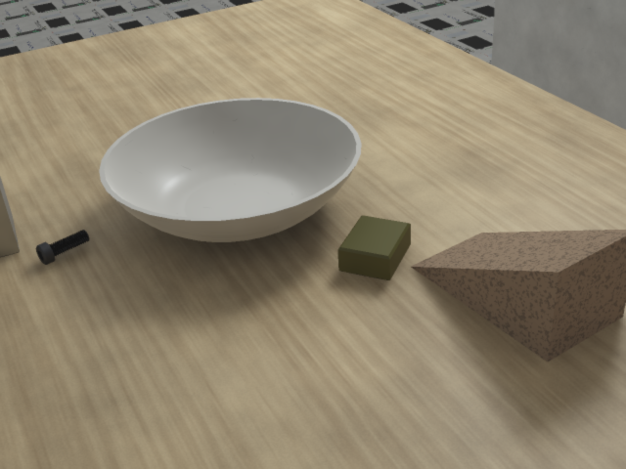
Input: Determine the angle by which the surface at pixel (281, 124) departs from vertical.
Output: 35 deg
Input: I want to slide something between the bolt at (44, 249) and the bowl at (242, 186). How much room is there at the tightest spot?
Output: 2.8 cm
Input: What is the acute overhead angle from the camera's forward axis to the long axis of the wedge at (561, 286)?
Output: 32 deg
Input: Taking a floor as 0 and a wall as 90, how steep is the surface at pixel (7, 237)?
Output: 90 deg
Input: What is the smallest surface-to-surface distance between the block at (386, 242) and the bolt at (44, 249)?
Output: 15.2 cm
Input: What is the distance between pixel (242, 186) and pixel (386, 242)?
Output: 12.7 cm
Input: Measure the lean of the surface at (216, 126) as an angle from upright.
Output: 36 deg
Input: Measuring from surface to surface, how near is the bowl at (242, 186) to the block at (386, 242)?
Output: 1.9 cm
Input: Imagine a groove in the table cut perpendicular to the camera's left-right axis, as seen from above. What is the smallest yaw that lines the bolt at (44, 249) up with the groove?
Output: 51 deg
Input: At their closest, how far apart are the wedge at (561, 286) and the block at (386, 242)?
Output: 0.6 cm
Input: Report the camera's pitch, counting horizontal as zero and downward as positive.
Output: 33 deg
